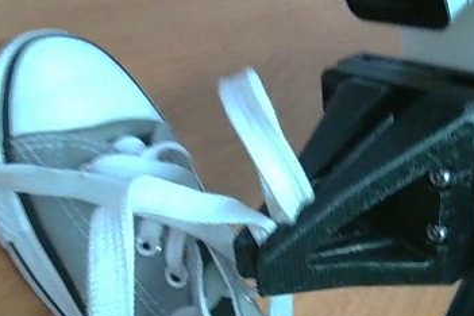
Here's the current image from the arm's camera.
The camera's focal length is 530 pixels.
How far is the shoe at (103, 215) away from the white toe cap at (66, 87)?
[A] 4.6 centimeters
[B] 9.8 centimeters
[B] 9.8 centimeters
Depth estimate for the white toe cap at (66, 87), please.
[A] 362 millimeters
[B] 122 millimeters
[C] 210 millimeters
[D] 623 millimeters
[C] 210 millimeters
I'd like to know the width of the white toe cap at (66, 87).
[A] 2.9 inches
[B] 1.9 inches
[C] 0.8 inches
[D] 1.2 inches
[B] 1.9 inches
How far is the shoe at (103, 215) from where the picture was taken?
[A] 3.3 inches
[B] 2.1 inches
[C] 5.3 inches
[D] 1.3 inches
[C] 5.3 inches
